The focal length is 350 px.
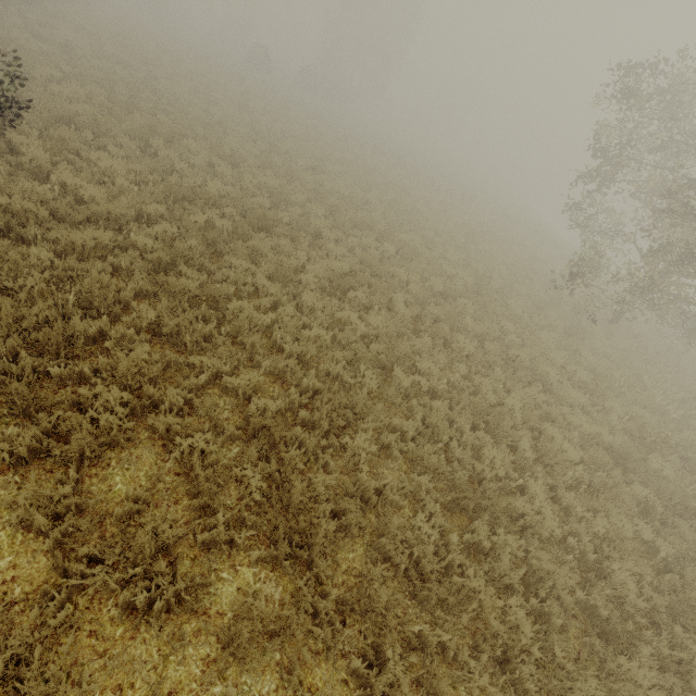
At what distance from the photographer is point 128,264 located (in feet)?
21.8

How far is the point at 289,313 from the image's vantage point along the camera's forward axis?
747 centimetres

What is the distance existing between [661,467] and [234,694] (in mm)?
9986

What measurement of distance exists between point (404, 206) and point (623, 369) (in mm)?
11744

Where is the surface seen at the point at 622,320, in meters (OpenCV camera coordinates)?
(13.28, -1.34, 16.83)

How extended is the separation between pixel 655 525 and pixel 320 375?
7.56 metres

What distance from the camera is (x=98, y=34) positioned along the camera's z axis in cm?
2062

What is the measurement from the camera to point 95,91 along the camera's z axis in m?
12.4

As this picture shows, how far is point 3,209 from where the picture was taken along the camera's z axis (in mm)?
6328

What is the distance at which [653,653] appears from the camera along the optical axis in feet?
16.1

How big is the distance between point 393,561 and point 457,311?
728cm

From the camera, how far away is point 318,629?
325cm

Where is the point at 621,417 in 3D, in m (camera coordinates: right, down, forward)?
(8.04, 2.03, 10.23)

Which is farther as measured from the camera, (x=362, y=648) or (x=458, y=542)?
(x=458, y=542)

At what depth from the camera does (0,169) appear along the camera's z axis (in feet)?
24.4

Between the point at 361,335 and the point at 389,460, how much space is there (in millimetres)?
3366

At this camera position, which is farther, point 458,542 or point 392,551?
point 458,542

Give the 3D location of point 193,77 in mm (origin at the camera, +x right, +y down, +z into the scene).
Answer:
(-9456, -16490, 21234)

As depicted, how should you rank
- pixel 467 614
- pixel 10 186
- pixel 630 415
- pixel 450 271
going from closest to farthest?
pixel 467 614
pixel 10 186
pixel 630 415
pixel 450 271

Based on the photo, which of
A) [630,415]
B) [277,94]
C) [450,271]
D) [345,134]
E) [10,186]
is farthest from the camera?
[277,94]

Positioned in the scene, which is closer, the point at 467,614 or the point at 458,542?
the point at 467,614
